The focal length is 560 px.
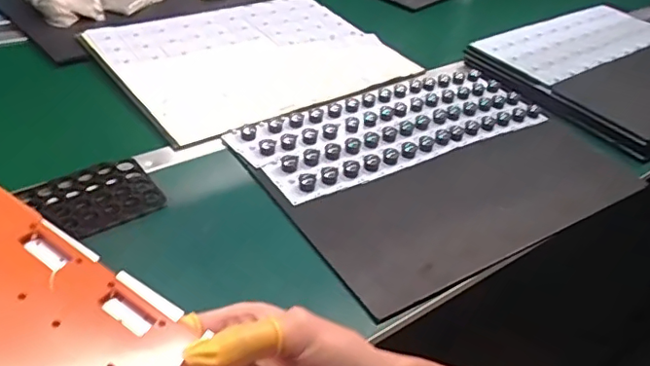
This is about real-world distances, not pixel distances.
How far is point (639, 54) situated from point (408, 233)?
0.76 m

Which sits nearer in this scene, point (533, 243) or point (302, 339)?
point (302, 339)

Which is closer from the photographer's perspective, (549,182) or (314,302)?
(314,302)

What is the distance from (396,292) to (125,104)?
1.568ft

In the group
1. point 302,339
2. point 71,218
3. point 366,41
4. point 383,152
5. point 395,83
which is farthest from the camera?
point 366,41

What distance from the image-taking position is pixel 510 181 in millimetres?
773

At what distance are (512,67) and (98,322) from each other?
2.839 ft

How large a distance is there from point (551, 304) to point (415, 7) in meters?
0.70

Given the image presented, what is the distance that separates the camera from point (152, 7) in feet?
3.61

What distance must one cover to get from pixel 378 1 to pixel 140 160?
75.3cm

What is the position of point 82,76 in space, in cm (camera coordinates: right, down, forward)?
(-37.5, -16.5, 87.3)

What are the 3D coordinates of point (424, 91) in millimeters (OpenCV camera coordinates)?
(161, -147, 911)

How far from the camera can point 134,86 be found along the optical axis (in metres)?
0.89

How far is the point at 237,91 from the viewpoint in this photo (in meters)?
0.98

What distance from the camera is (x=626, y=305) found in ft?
3.64

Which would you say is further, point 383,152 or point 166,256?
point 383,152

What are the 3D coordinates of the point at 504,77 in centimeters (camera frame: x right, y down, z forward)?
(30.8, -18.1, 96.8)

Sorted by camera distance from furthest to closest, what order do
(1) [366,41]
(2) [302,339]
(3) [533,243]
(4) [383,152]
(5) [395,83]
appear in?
(1) [366,41] > (5) [395,83] > (4) [383,152] > (3) [533,243] > (2) [302,339]

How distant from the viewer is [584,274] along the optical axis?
105.0cm

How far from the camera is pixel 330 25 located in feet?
3.50

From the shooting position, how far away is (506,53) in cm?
101.3

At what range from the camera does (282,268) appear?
65.8 cm

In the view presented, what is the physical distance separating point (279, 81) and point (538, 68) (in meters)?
0.46
